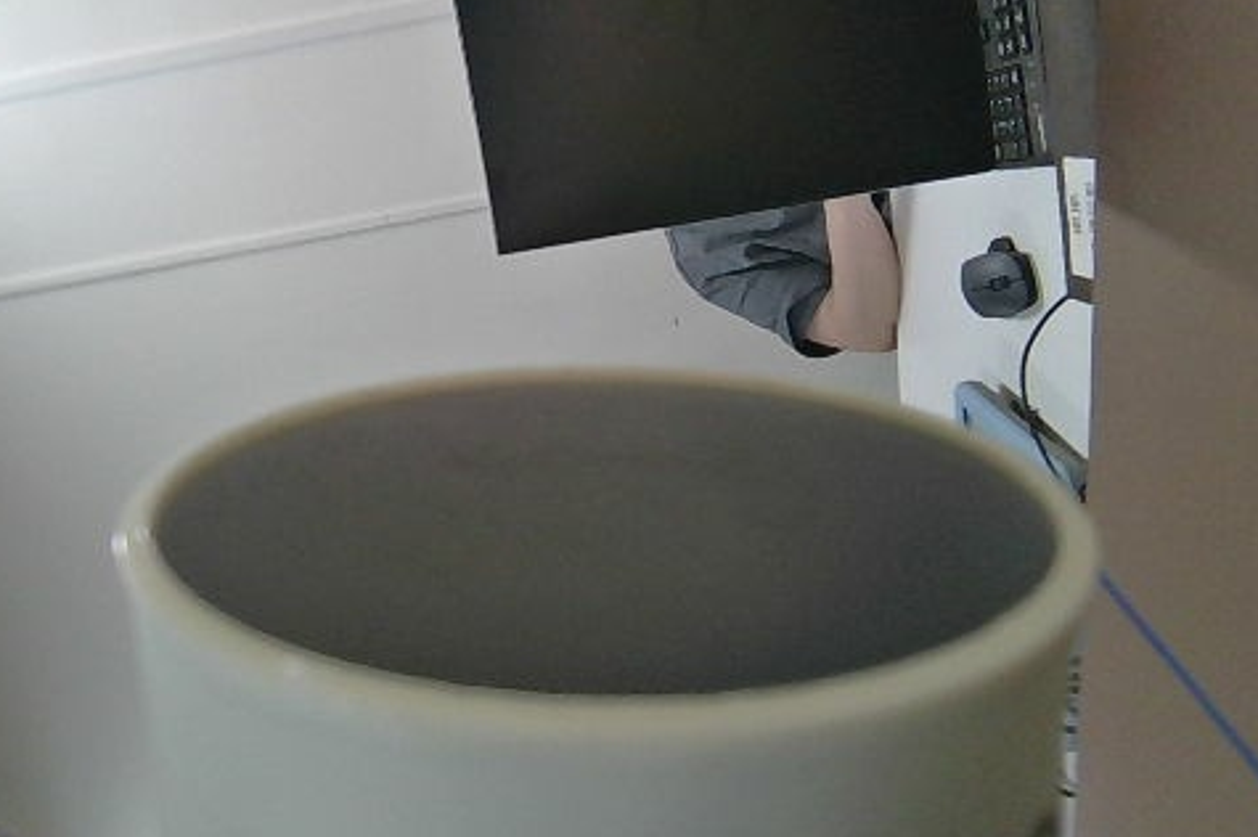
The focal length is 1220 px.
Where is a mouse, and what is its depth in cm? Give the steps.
Pixel: (999, 287)
Opposite edges: (970, 306), (1029, 260)
Size in pixels = √((1029 - 970)² + (306 - 260)²) = 75 px
Real size ≈ 7.0 cm
Depth = focal length · real size / size in pixels = 1220 · 7.0 / 75 = 113.9 cm
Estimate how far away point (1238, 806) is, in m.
0.67
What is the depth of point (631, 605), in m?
0.15
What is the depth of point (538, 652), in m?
0.15
